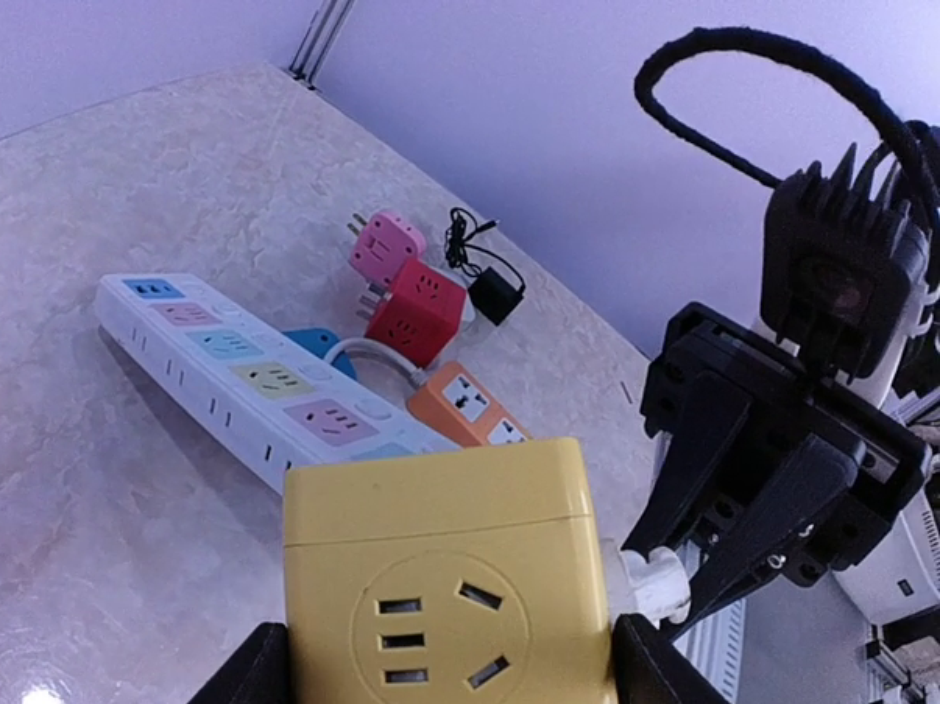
[request] Were both items moved onto the same ray from the camera without changing their distances, which would be the occluder, the long power strip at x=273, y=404 or the pink plug?
[reply] the long power strip
[request] If y increases upward from the bottom of the image, is the y of the long power strip minus the y of the pink plug negative or positive?
[reply] negative
[request] If I rotate the picture 90 degrees clockwise, is the gripper below or above the long power strip?
[reply] below
[request] If the long power strip and the pink plug were towed in a line straight toward the camera, would the pink plug be in front?
[reply] no
[request] Working up from the photo's lower edge, would the pink plug be met later than the long power strip?
[reply] yes
